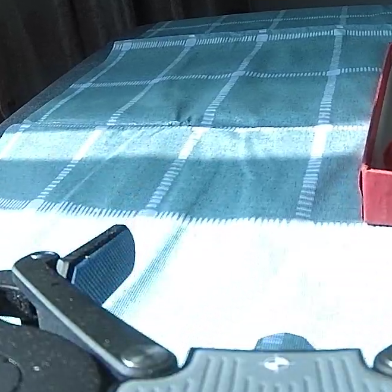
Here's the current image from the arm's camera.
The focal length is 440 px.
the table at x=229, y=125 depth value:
33.5 centimetres.
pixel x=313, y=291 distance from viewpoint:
19.0 centimetres.
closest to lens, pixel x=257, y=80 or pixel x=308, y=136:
Pixel x=308, y=136.
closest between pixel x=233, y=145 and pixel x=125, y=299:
Pixel x=125, y=299.
